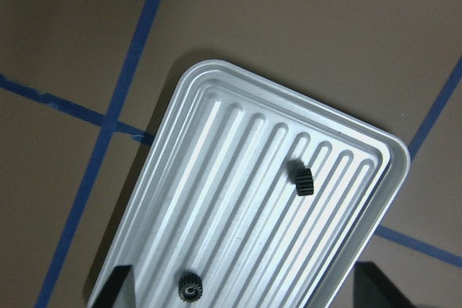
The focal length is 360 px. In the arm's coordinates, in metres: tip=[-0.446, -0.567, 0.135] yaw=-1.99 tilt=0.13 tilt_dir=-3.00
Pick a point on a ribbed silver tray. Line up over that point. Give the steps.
Ribbed silver tray: pixel (216, 211)
Going straight down, the gripper lands at: (218, 175)
Error right in the picture ≈ -0.003 m
Error up in the picture ≈ -0.033 m
Picture right, in the arm's axes = (cos(yaw), sin(yaw)) = (cos(-1.99), sin(-1.99)) = (-0.407, -0.913)
Picture up, in the arm's axes = (-sin(yaw), cos(yaw)) = (0.913, -0.407)
Move = error right × picture right + error up × picture up = -0.003 × (-0.407, -0.913) + (-0.033) × (0.913, -0.407) = (-0.029, 0.016) m
Target = tip + move = (-0.446, -0.567) + (-0.029, 0.016) = (-0.475, -0.551) m
Length of the move = √((-0.029)² + 0.016²) = 0.033 m
Lined up before moving (within 0.02 m)? 0.033 ≥ 0.02, so no
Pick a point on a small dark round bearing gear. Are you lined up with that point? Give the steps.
Small dark round bearing gear: pixel (190, 283)
Going straight down, the gripper lands at: (218, 175)
Error right in the picture ≈ -0.026 m
Error up in the picture ≈ -0.096 m
Picture right, in the arm's axes = (cos(yaw), sin(yaw)) = (cos(-1.99), sin(-1.99)) = (-0.407, -0.913)
Picture up, in the arm's axes = (-sin(yaw), cos(yaw)) = (0.913, -0.407)
Move = error right × picture right + error up × picture up = -0.026 × (-0.407, -0.913) + (-0.096) × (0.913, -0.407) = (-0.077, 0.063) m
Target = tip + move = (-0.446, -0.567) + (-0.077, 0.063) = (-0.523, -0.504) m
Length of the move = √((-0.077)² + 0.063²) = 0.099 m
Lined up (within 0.02 m)? 0.099 ≥ 0.02, so no
